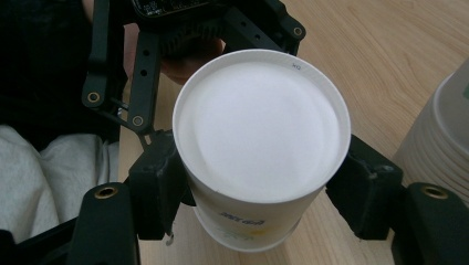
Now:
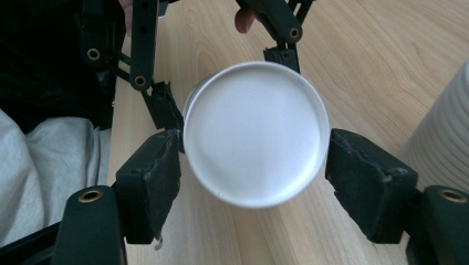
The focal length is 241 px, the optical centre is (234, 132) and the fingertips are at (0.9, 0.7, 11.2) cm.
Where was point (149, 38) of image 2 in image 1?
[150, 81]
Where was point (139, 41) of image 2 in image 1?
[139, 83]
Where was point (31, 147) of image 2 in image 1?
[44, 165]
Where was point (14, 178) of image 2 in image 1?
[29, 198]
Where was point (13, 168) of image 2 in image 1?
[28, 188]
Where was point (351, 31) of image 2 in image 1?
[344, 42]
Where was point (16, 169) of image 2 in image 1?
[30, 189]
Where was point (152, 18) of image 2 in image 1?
[153, 63]
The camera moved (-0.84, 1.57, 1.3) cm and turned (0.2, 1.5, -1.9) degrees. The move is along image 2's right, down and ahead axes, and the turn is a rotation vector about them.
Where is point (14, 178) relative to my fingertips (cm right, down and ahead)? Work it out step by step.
In image 1: (29, 198)
Lens distortion: small
Without the rotation = (29, 198) rotated by (-0.2, -1.5, 1.9) degrees = (16, 193)
Parallax in y = 193 - 178 = 15 px
Pixels from centre = 193 - 132 = 61 px
Depth = (focal length * move down - pixels from centre * move ahead) / parallax = (241 * 1.57 - 61 * 1.3) / 15 = (378.37 - 79.3) / 15 = 299.07 / 15 = 19.9 cm
Right of the camera ~ -18.3 cm
Down from the camera ~ 3.9 cm
From the fingertips = (right, down, depth) - fingertips = (-18.3, 3.9, 19.9) - (0.9, 0.7, 11.2) = (-19.2, 3.2, 8.7) cm
Between the fingers? no
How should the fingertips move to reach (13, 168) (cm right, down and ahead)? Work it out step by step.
In image 1: (28, 188)
Lens distortion: small
Without the rotation = (28, 188) rotated by (-0.2, -1.5, 1.9) degrees = (15, 183)
Parallax in y = 183 - 168 = 15 px
Pixels from centre = 183 - 132 = 51 px
Depth = (focal length * move down - pixels from centre * move ahead) / parallax = (241 * 1.57 - 51 * 1.3) / 15 = (378.37 - 66.3) / 15 = 312.07 / 15 = 20.8 cm
Right of the camera ~ -19.2 cm
Down from the camera ~ 3.2 cm
From the fingertips = (right, down, depth) - fingertips = (-19.2, 3.2, 20.8) - (0.9, 0.7, 11.2) = (-20.1, 2.5, 9.6) cm
Between the fingers? no
